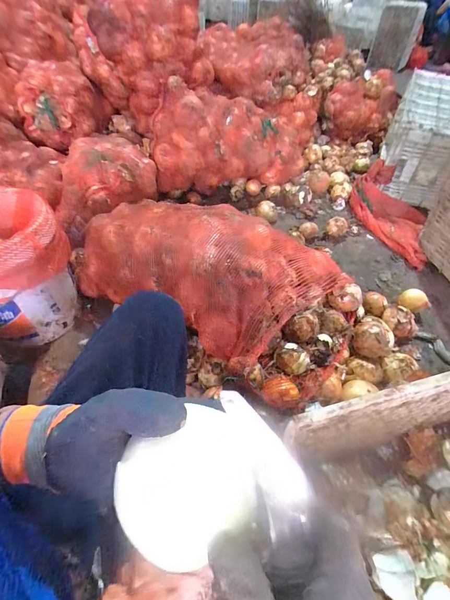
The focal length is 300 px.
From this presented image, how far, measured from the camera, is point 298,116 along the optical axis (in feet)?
4.949

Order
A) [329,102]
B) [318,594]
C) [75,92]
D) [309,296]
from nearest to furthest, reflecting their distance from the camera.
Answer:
[318,594]
[309,296]
[75,92]
[329,102]

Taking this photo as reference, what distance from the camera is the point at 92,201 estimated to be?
994 millimetres

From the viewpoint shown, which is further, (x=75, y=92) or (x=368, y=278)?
(x=75, y=92)

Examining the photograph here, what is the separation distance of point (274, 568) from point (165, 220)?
0.741m

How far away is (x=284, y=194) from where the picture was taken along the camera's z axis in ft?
4.464

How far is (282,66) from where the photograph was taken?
4.591 ft

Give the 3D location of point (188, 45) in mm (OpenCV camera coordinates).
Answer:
(-161, -1112, 1330)

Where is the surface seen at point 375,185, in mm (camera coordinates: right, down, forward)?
(628, -477, 1268)

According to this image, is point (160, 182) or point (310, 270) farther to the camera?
point (160, 182)

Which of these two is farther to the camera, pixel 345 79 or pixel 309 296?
pixel 345 79

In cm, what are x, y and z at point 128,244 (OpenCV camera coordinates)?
(-24.7, -14.0, 77.6)

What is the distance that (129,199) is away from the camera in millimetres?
1030

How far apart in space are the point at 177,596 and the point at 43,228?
706 mm

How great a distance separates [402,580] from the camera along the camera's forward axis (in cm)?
48.1

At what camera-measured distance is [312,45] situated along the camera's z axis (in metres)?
1.886

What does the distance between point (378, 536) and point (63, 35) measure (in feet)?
6.947

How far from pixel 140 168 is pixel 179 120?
263 mm

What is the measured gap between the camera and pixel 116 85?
4.180ft

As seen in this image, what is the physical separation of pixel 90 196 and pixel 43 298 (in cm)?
40.4

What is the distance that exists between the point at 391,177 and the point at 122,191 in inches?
42.90

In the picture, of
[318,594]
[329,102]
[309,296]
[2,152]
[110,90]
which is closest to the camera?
[318,594]

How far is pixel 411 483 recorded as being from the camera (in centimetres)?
61.3
